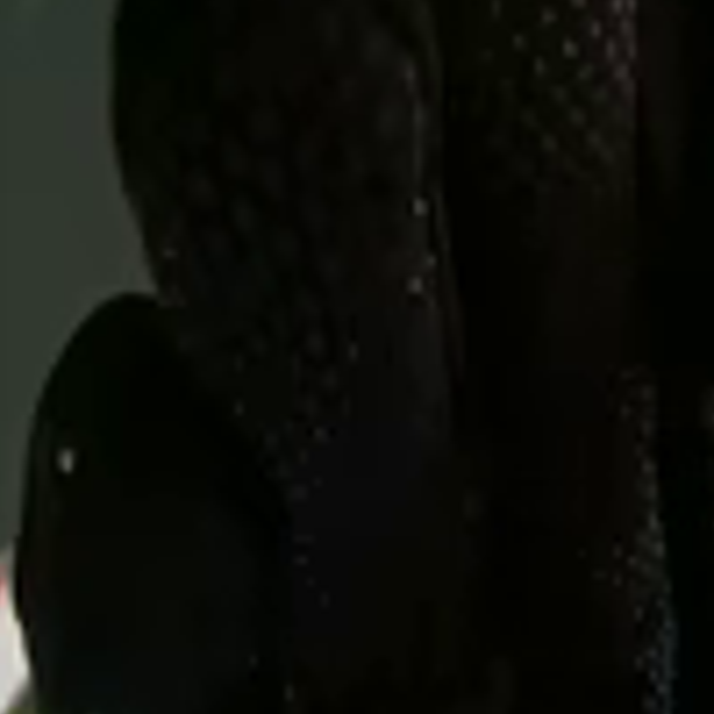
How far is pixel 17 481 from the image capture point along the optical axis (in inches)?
11.40

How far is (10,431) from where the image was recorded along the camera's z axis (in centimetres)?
27.0

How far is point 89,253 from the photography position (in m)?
0.253

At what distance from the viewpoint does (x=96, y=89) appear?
0.703ft
